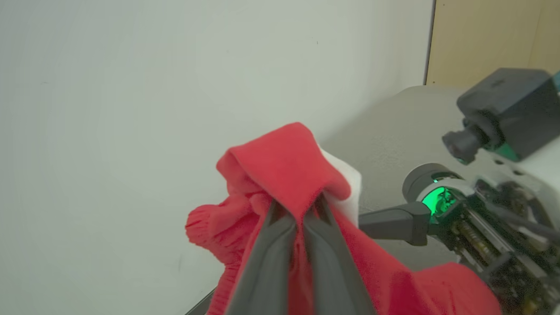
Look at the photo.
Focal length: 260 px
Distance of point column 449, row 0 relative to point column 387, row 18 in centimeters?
66.9
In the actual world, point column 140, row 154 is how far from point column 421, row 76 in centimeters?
159.3
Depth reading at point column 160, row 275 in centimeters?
55.4
